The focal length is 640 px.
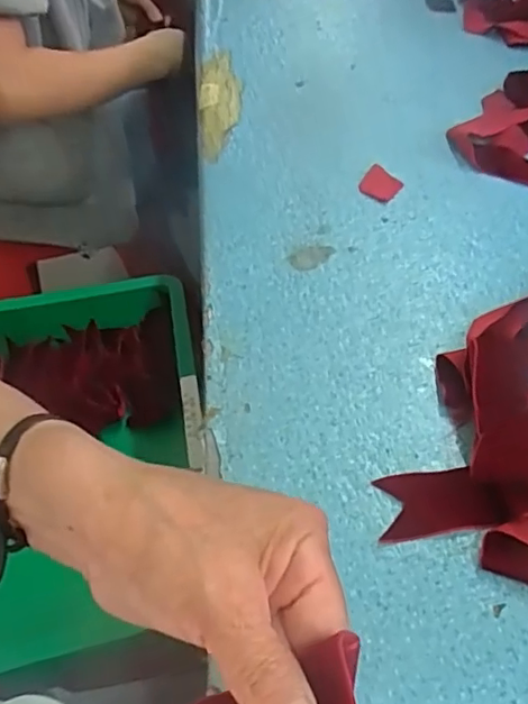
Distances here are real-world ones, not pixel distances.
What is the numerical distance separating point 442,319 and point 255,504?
0.256 meters

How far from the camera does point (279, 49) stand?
2.298ft

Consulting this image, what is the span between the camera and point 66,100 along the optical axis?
2.415 feet

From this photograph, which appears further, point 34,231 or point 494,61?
point 34,231

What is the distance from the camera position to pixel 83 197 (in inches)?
34.06

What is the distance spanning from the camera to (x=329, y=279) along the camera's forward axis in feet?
1.553

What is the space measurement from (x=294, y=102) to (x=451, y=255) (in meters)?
0.251

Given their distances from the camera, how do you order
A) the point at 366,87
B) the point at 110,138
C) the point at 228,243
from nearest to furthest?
the point at 228,243
the point at 366,87
the point at 110,138

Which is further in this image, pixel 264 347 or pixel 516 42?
pixel 516 42

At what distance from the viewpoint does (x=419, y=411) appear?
39.5 centimetres

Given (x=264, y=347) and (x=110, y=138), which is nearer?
(x=264, y=347)

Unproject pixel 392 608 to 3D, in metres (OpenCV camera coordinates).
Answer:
(0.067, 0.132, 0.323)

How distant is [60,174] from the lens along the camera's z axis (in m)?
0.841

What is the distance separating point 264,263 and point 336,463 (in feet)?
0.588

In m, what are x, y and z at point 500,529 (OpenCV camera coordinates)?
(0.128, 0.096, 0.330)

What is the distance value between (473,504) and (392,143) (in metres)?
0.364

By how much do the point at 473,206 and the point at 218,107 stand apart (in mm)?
269

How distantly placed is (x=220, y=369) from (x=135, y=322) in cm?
33.2

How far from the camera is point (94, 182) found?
0.855 meters

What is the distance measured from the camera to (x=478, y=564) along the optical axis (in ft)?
1.083

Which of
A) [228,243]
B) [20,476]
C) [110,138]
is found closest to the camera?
[20,476]

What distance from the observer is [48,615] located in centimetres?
49.5

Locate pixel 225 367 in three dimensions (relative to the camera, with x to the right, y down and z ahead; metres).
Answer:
(-0.023, 0.010, 0.429)
